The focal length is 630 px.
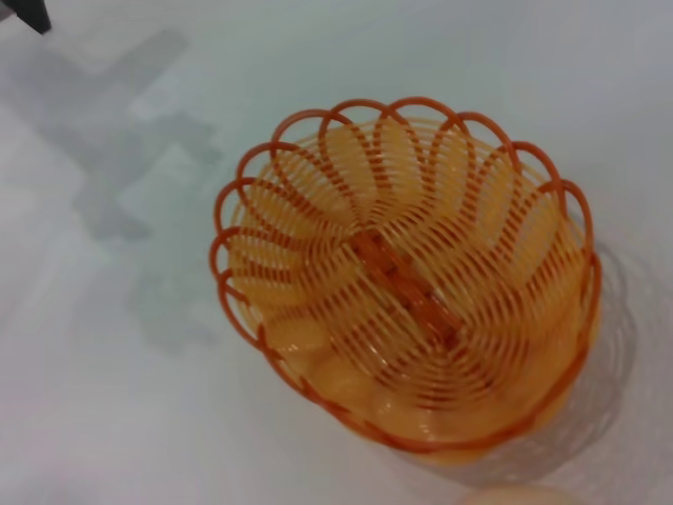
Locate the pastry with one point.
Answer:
(515, 495)

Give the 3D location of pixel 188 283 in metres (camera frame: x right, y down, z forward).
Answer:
(-0.084, 0.016, 0.347)

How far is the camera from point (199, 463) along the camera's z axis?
0.278 m

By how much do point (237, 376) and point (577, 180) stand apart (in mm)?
191

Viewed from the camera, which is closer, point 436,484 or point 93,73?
point 436,484

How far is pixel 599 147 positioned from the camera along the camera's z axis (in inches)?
12.81

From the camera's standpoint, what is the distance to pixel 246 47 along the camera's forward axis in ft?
1.556

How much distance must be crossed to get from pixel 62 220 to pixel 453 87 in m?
0.259

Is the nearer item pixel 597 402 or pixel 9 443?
pixel 597 402

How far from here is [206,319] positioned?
328mm

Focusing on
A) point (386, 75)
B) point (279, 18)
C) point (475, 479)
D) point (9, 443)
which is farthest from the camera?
point (279, 18)

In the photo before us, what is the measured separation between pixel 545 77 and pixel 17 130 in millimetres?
386

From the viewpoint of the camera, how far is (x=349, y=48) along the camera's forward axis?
0.438 meters

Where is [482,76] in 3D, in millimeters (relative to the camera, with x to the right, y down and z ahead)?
(83, -107, 383)

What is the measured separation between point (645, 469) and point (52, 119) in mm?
456

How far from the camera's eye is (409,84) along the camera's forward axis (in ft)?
1.303

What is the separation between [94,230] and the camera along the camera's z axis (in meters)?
0.396

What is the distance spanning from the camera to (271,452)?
0.271m
